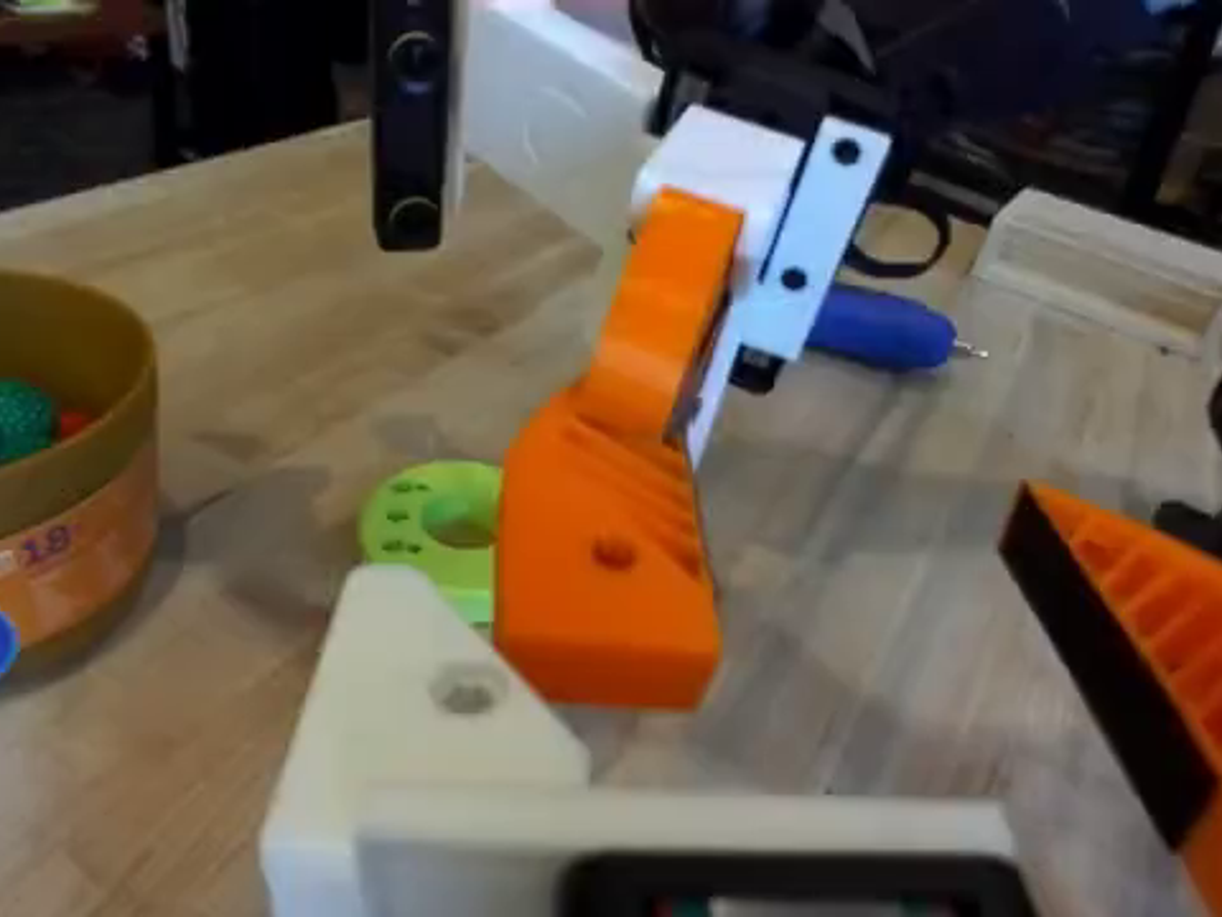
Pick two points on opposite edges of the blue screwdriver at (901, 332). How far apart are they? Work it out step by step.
Physical size: about 4.5 cm
Endpoints: (889, 370), (912, 302)
Size in the image = sqrt((912 - 889)^2 + (370 - 302)^2) = 72 px
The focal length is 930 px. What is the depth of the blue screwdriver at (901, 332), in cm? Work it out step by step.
Depth = focal length * physical size / size in the image = 930 * 4.5 / 72 = 58.1 cm
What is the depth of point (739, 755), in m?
0.353
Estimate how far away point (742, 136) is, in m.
0.236
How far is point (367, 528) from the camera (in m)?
0.391
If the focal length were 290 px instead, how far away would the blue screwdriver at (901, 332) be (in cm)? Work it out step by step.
Depth = focal length * physical size / size in the image = 290 * 4.5 / 72 = 18.1 cm
